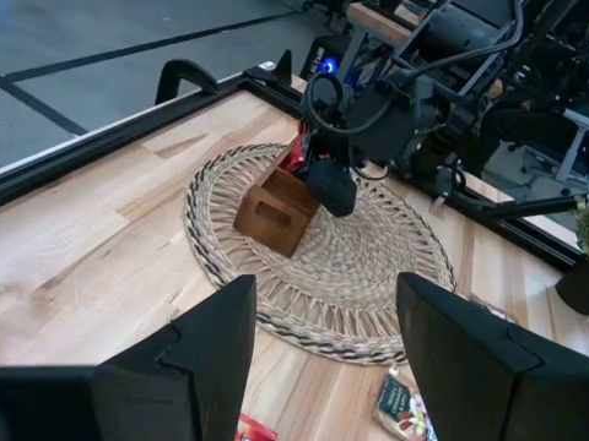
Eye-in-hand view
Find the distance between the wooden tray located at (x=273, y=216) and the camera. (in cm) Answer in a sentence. The wooden tray located at (x=273, y=216) lies at roughly 43.8cm from the camera.
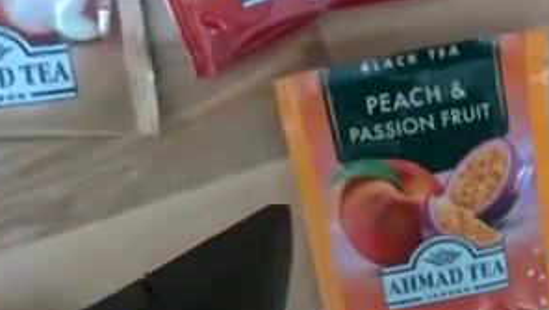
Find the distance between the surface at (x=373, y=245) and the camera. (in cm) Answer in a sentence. The surface at (x=373, y=245) lies at roughly 15.5cm from the camera.
